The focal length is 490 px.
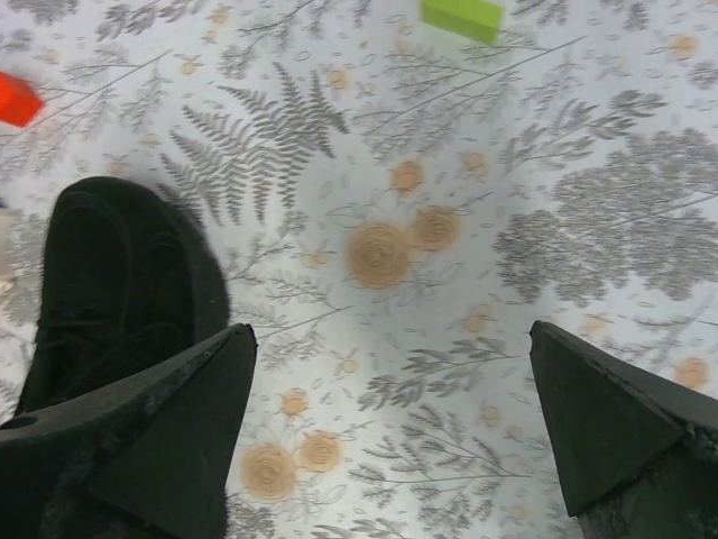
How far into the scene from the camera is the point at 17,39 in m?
0.374

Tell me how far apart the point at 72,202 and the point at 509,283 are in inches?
10.72

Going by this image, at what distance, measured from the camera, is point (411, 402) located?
1.067 ft

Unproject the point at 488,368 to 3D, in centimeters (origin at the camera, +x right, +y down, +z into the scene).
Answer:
(8.6, 6.6, 31.5)

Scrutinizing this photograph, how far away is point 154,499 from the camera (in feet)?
0.297

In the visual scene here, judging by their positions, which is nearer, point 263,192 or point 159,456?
point 159,456

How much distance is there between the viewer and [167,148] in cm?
35.4

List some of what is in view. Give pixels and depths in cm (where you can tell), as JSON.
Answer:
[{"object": "green block", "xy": [462, 17]}, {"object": "shoe", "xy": [121, 292], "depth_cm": 28.0}]

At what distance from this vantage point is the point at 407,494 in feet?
1.073

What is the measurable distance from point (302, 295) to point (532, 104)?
19.7 centimetres

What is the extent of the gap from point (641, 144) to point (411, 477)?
0.265 meters

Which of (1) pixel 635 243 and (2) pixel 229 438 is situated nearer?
(2) pixel 229 438

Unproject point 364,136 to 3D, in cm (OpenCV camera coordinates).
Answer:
(0.4, -8.9, 32.7)

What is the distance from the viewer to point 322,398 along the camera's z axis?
337 mm

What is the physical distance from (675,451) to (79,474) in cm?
8.7

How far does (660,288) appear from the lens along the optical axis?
0.961 feet

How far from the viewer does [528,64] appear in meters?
0.305
